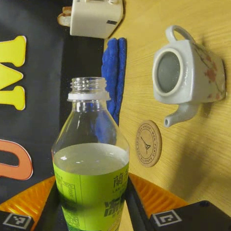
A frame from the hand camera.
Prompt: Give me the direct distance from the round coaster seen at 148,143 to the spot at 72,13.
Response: approximately 40.6 cm

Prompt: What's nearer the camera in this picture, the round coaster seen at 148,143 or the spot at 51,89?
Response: the round coaster seen at 148,143

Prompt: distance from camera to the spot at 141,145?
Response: approximately 30.0 cm

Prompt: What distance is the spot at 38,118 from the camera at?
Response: approximately 57.1 cm

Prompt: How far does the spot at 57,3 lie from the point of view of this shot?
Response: approximately 47.1 cm

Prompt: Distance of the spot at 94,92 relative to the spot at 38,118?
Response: approximately 55.3 cm

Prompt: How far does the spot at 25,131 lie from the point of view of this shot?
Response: approximately 57.6 cm

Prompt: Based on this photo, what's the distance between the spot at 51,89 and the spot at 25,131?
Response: approximately 23.6 cm

